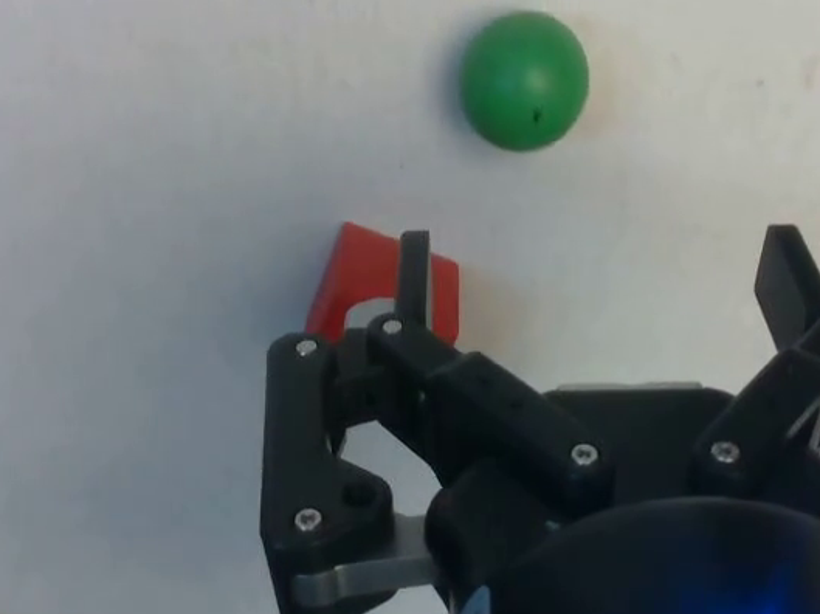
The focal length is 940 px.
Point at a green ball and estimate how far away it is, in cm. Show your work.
Position in the image: (523, 78)
Opposite edges: (458, 81), (588, 81)
Size in pixels = 588 - 458 = 130 px
Real size: about 4.3 cm
Distance = focal length * real size / size in pixels = 940 * 4.3 / 130 = 31.1 cm
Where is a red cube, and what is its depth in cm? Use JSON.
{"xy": [357, 279], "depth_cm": 34.6}
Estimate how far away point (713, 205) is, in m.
0.374
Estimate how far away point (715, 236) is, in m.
0.383
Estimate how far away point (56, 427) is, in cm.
44.1
